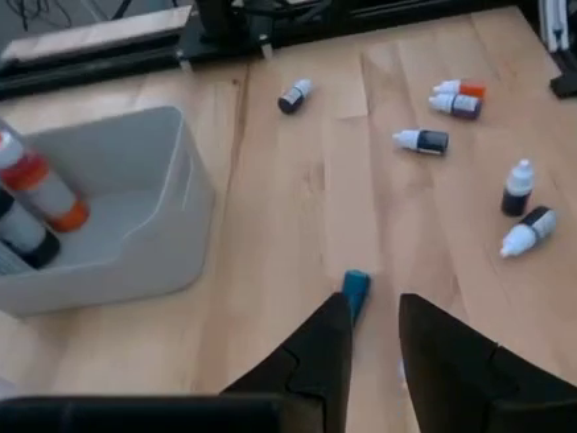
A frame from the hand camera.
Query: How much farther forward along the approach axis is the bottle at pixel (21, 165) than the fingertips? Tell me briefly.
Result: Roughly 24.1 centimetres.
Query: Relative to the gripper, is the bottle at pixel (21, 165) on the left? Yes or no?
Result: yes
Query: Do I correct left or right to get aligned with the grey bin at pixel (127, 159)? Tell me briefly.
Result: I'm going with left.
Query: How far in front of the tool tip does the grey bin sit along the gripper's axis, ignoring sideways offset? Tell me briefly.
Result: That'd be 29.1 centimetres.
